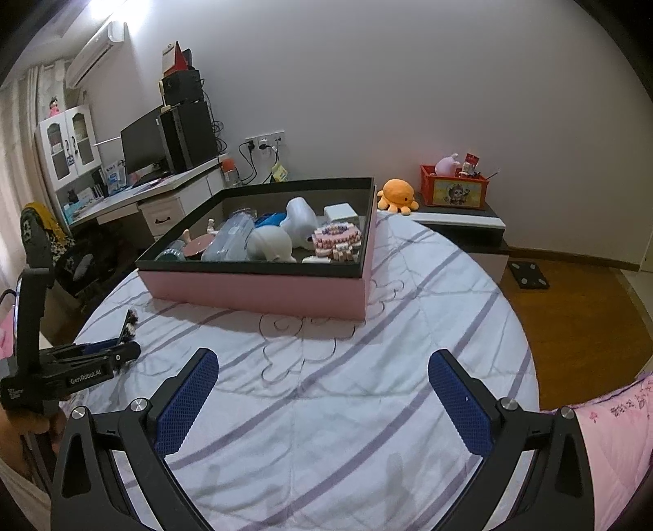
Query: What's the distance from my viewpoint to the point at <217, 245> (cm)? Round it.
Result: I'd estimate 24 centimetres.
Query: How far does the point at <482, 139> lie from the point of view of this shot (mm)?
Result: About 990 millimetres from the camera.
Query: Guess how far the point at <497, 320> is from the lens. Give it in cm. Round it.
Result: 19 centimetres or so.
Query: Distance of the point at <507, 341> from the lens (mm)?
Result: Looks like 168 millimetres.
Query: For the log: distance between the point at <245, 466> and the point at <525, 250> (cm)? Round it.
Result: My estimate is 187 centimetres.
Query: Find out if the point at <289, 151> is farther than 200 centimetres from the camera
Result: no
